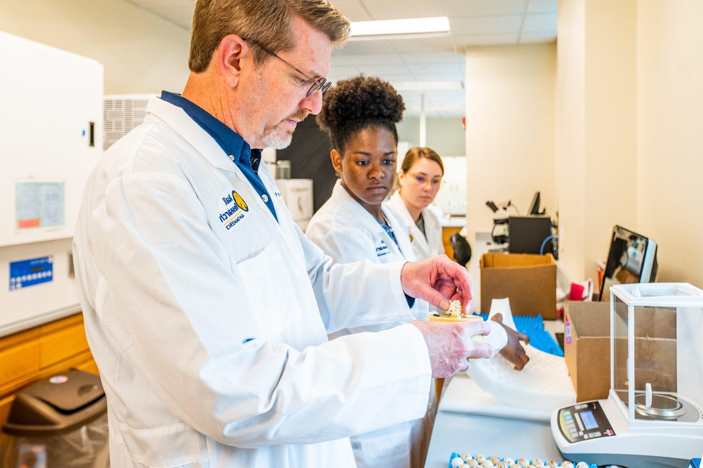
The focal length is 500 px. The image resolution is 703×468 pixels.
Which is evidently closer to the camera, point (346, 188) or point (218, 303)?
point (218, 303)

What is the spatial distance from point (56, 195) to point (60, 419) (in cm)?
96

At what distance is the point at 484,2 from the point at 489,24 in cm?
55

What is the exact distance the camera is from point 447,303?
1.10 metres

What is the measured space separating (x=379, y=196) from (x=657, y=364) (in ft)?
3.06

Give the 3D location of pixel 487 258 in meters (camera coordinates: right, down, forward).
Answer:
(0.72, 0.13, 2.66)

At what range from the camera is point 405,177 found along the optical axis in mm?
2973

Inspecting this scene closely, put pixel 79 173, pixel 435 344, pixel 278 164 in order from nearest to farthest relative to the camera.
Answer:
1. pixel 435 344
2. pixel 79 173
3. pixel 278 164

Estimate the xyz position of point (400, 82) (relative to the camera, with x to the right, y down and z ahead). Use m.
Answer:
(0.67, -2.10, 6.94)

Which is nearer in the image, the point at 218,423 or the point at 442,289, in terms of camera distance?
the point at 218,423

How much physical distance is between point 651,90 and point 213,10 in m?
1.68

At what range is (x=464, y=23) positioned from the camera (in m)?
4.24

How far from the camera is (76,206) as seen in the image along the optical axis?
2.38 meters

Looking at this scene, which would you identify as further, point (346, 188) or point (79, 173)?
point (79, 173)

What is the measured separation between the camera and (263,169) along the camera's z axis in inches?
45.9

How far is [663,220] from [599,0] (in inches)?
42.3

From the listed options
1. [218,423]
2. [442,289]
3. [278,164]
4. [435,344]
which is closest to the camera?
[218,423]

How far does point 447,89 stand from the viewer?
7.42 meters

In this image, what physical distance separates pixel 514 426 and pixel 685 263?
764 millimetres

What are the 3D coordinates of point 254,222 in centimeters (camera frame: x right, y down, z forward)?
(-17, -2, 86)

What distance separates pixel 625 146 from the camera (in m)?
2.11

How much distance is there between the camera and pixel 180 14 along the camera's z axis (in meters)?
3.93

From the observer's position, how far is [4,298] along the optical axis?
7.41 feet
